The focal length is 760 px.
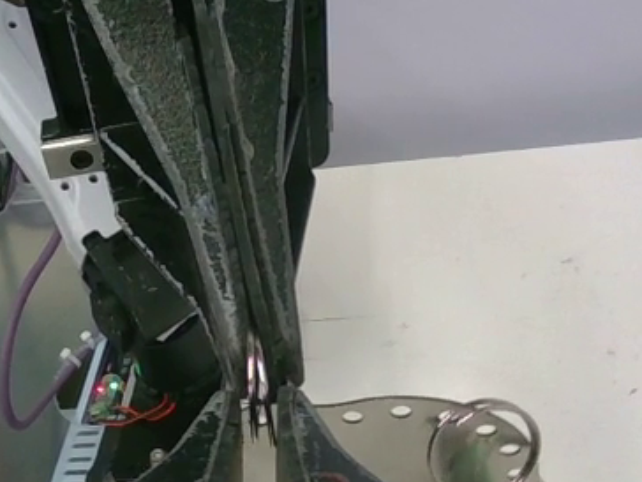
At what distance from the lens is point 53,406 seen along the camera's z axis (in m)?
0.570

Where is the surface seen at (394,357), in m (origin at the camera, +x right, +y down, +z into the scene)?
(0.053, 0.087, 0.563)

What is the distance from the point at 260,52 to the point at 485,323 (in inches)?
17.69

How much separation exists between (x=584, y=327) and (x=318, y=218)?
0.837 feet

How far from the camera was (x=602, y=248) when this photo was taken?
0.624 meters

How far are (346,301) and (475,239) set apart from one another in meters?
0.125

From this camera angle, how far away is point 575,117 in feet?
2.555

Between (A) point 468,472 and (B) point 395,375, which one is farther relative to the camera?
(B) point 395,375

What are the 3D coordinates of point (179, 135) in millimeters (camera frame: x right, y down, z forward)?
(-30, -22, 160)

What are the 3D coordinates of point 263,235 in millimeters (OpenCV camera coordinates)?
(-12, -1, 162)

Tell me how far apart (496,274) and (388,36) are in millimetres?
257

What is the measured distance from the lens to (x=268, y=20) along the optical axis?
0.163 meters

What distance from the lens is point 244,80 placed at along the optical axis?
0.527ft

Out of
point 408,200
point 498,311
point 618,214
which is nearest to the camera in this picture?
point 498,311

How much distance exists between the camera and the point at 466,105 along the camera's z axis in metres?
0.775

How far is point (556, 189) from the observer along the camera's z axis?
689mm

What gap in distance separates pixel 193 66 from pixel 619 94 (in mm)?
686

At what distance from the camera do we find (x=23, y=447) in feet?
1.782

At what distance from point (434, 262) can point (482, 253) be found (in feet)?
0.129

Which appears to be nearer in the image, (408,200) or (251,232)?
(251,232)

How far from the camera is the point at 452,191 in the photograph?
708 mm

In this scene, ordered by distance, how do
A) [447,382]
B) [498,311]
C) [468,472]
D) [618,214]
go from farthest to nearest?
[618,214]
[498,311]
[447,382]
[468,472]

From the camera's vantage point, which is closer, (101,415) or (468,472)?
(468,472)
